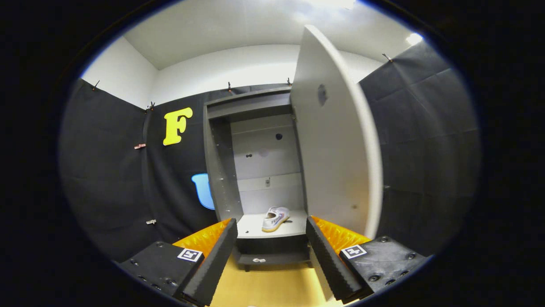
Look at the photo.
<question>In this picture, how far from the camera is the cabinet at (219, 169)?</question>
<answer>57 cm</answer>
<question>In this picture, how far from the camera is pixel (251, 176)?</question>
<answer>78 cm</answer>
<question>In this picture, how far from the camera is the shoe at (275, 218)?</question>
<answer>56 cm</answer>
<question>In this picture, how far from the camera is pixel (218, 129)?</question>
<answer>61 cm</answer>
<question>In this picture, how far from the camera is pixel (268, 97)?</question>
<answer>56 cm</answer>
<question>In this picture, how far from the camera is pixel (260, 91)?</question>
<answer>55 cm</answer>
